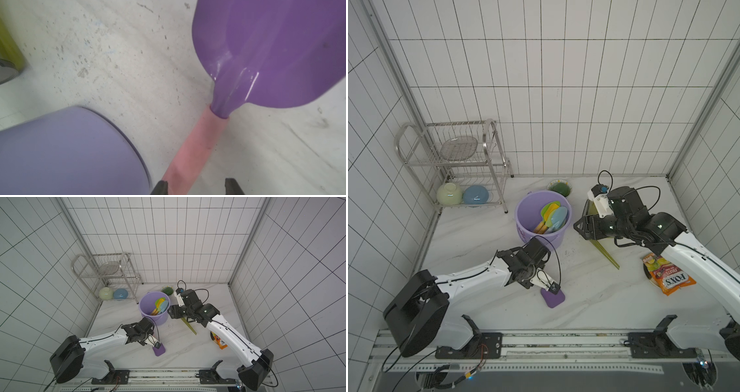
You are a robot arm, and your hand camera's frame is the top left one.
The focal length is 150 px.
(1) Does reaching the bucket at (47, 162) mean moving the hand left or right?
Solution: left
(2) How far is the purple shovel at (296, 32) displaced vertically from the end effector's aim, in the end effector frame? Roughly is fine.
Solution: up: 8 centimetres
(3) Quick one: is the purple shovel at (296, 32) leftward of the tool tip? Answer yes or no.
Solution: no
